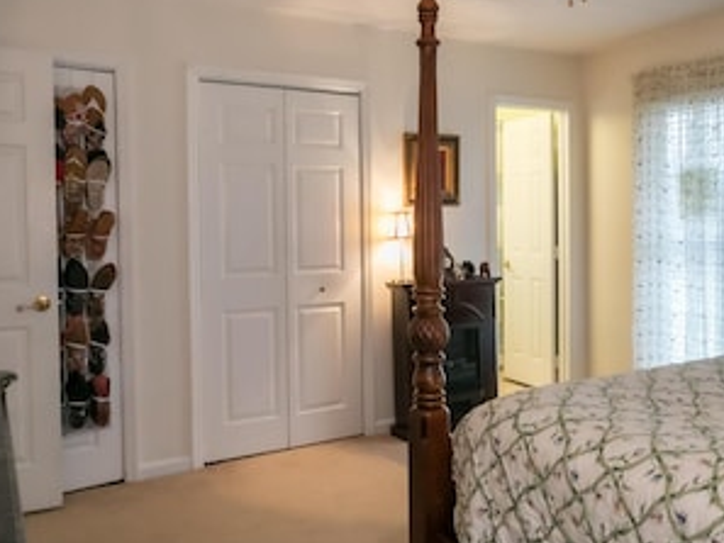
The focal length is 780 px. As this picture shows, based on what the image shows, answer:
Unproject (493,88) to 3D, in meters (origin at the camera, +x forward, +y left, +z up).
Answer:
(4.98, -0.86, 1.18)

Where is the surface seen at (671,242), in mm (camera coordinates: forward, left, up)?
(4568, -1898, 179)

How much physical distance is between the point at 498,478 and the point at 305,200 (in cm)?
274

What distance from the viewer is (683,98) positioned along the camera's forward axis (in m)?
4.40

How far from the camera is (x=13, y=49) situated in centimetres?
371

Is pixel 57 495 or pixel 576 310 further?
pixel 576 310

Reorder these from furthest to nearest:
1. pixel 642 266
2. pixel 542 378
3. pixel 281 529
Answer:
pixel 542 378 > pixel 642 266 > pixel 281 529

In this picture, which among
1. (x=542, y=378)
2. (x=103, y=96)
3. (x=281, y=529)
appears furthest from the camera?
(x=542, y=378)

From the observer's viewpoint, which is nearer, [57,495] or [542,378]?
[57,495]

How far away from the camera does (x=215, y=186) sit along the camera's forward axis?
4.29m

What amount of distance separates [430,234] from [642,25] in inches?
116

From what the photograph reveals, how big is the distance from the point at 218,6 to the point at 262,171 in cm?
88

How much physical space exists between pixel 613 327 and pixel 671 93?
5.30ft

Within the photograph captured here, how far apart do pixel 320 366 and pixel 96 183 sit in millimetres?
1527

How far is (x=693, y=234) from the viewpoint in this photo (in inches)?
173

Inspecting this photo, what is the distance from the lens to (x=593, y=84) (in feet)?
17.0

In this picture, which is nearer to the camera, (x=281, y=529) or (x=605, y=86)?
(x=281, y=529)

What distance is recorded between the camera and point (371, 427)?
186 inches

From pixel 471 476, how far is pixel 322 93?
2912 mm

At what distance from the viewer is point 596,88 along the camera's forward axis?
17.0 ft

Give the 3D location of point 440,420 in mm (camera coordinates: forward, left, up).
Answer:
(2281, -234, -431)

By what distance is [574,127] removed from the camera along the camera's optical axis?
525 centimetres

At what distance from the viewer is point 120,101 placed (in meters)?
4.03
